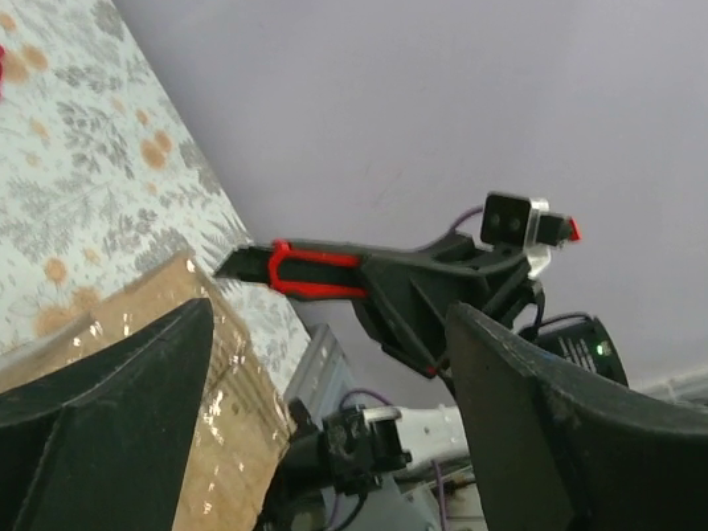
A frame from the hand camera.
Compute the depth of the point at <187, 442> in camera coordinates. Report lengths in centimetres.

Approximately 12.9 centimetres.

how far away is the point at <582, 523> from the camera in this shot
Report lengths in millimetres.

Approximately 73 millimetres.

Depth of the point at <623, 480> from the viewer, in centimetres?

Approximately 6.2 centimetres.

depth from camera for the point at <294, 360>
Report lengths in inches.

Approximately 29.0 inches.

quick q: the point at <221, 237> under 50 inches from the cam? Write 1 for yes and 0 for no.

1

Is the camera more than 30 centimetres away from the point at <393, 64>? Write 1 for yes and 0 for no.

1

